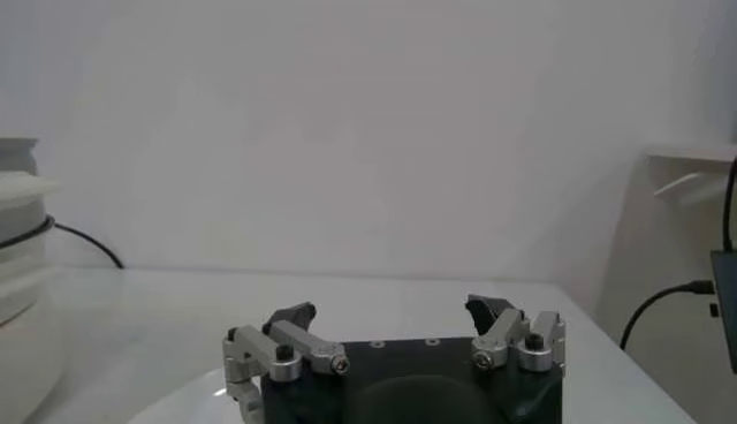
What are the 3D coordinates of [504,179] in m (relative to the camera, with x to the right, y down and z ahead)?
(0.197, -0.060, 0.563)

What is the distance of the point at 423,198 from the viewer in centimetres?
58.0

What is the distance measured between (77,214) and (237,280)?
0.975ft

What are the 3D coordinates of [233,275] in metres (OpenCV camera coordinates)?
(-0.228, 0.093, 0.621)

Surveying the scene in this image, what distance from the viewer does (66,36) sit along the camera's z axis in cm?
54.9

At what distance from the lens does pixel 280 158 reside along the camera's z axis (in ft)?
1.896

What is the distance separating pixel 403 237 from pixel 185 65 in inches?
16.23

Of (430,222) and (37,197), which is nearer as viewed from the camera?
(37,197)

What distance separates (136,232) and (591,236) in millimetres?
729

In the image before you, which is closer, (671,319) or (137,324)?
(137,324)

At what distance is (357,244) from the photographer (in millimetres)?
607

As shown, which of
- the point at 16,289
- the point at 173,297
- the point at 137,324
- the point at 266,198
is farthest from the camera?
the point at 266,198

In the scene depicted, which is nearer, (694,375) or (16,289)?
(16,289)

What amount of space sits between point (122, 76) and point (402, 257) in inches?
19.83

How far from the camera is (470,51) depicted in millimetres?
519

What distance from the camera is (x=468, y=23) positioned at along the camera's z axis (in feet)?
1.672

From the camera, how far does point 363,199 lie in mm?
587

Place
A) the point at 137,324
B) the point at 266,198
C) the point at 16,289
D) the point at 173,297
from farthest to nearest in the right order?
the point at 266,198 > the point at 173,297 > the point at 137,324 > the point at 16,289

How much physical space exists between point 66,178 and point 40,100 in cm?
12.0

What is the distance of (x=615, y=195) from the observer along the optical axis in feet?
1.827

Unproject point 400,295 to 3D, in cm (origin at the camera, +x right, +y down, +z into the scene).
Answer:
(4.1, 11.1, 55.4)

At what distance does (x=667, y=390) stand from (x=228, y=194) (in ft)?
2.411

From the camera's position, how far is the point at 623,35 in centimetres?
50.1
